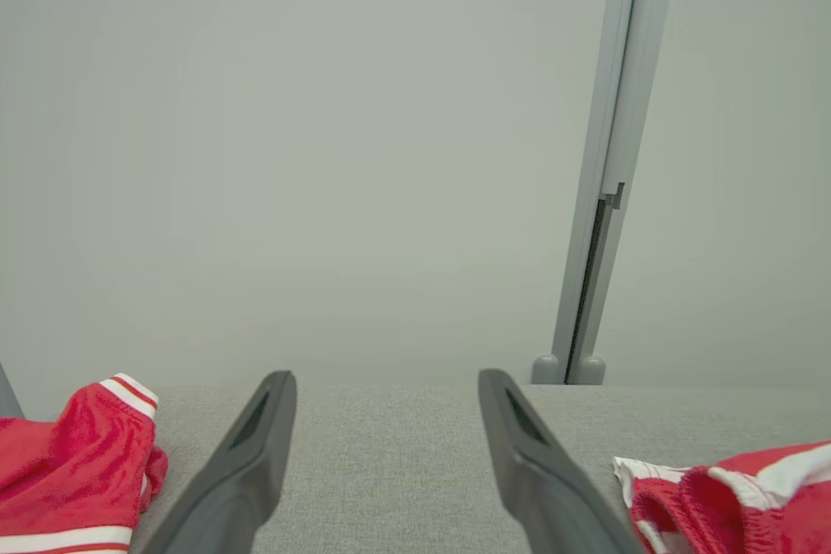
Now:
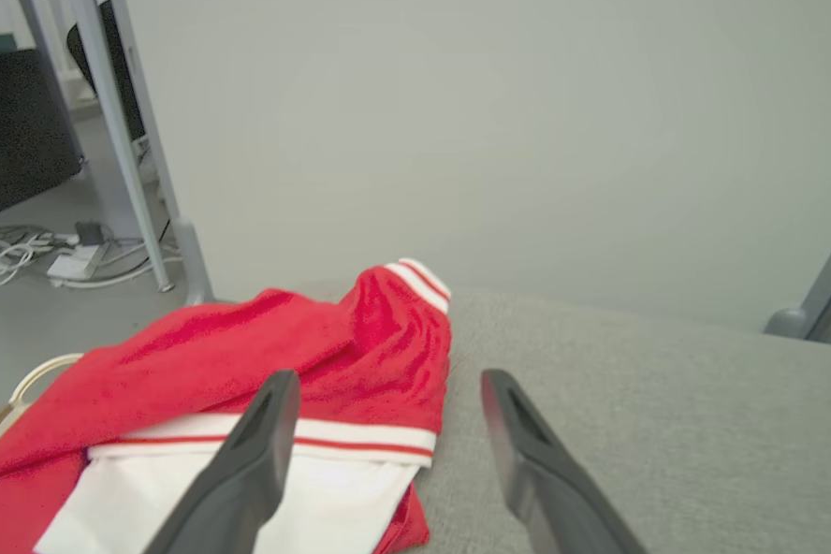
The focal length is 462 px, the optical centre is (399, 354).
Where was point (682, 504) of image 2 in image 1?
[342, 544]
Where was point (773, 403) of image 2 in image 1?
[450, 443]
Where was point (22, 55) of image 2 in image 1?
out of view
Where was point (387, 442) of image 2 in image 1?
[78, 543]
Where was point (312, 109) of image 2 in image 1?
[104, 234]
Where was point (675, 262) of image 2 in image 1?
[451, 331]
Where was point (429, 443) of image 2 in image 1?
[120, 537]
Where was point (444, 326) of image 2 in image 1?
[148, 428]
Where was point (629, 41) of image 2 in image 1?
[365, 163]
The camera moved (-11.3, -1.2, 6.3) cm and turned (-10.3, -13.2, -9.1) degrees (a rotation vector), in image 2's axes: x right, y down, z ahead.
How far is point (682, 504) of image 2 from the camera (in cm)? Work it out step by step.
In image 1: (342, 544)
Lens distortion: small
Corrected for the turn = (342, 544) rotated by (10.3, 13.2, 9.1) degrees = (428, 449)
Parallax in x = 428 - 682 = -254 px
Pixels from centre = 428 - 399 = 29 px
Depth = (focal length · move right - pixels from centre · move ahead) / parallax = (462 · (-11.3) - 29 · 6.3) / (-254) = (-5220.6 - 182.7) / (-254) = -5403.3 / (-254) = 21.3 cm
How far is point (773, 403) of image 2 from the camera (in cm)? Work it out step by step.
In image 1: (450, 443)
Lens distortion: too large to triangulate
Estimated depth ≈ 26.6 cm
